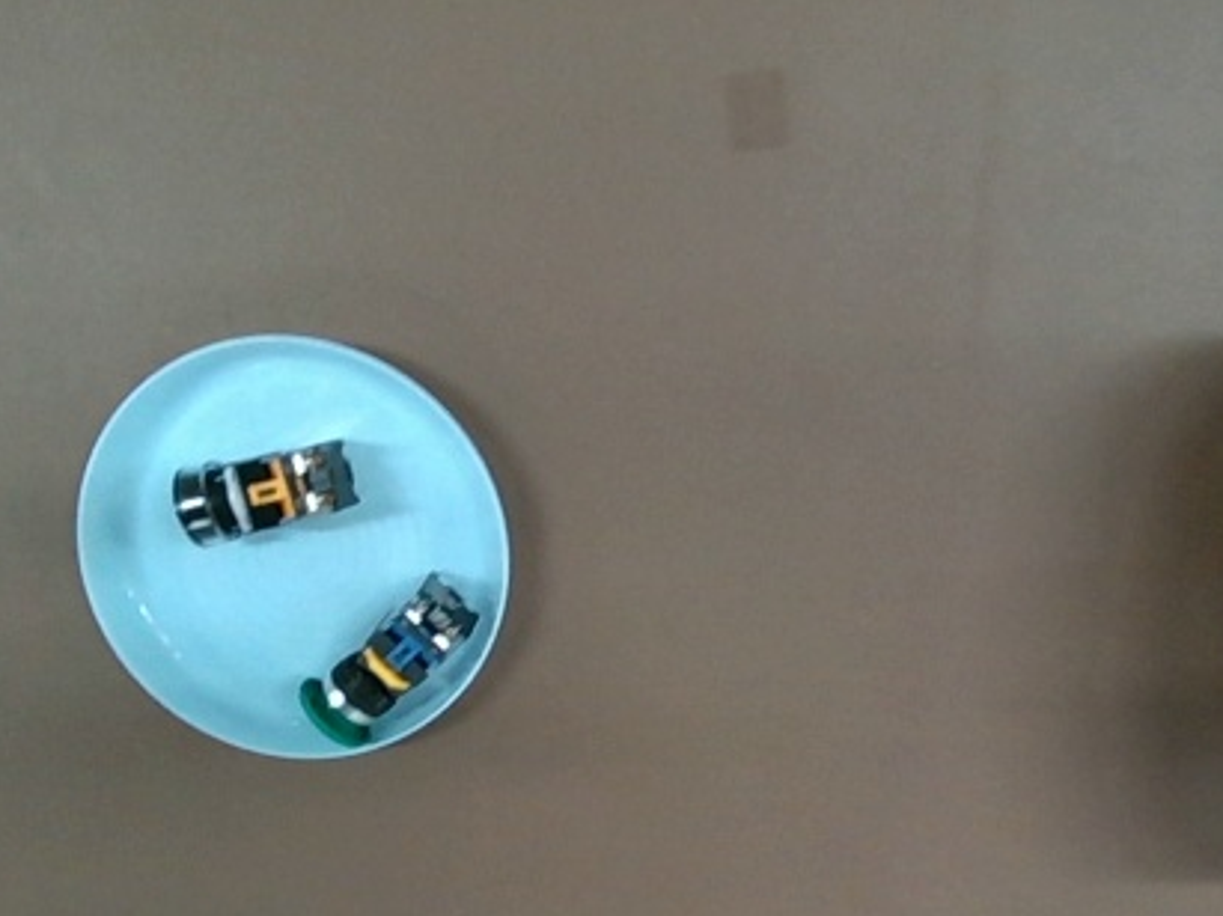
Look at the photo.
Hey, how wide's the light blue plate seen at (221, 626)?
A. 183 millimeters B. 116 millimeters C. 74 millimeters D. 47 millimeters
A
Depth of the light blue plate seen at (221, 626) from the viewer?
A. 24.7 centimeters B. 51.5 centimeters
B
